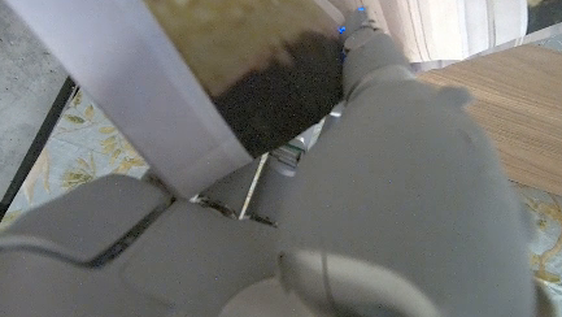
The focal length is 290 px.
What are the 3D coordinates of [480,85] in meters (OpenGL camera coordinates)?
(0.249, 0.085, -0.353)

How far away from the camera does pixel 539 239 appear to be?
0.434 m

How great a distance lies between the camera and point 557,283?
0.400 m

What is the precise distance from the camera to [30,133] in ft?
2.184

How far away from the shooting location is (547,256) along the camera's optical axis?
1.380 feet

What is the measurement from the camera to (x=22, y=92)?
2.057 ft

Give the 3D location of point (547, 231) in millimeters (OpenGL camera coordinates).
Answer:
(412, -105, -441)

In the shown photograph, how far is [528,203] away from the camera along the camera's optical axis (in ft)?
1.550

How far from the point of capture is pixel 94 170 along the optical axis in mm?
540

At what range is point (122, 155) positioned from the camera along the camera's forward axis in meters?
0.549

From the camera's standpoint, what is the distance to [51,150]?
55.5 centimetres

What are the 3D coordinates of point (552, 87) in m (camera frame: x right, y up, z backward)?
(0.311, 0.075, -0.324)
